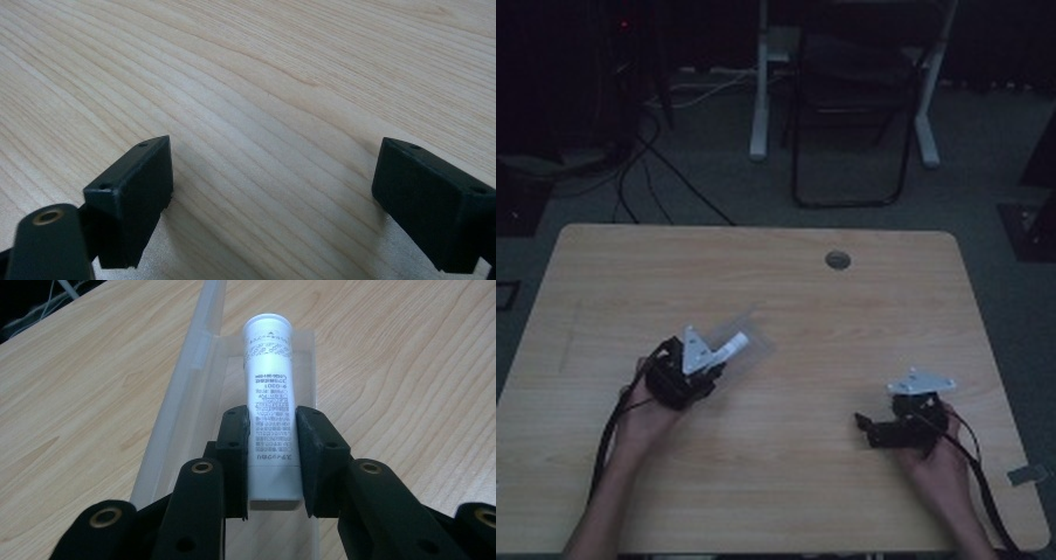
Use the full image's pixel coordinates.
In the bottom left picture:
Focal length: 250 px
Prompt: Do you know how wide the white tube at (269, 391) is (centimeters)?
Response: 1.9 centimeters

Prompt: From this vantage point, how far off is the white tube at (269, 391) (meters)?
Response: 0.104 meters

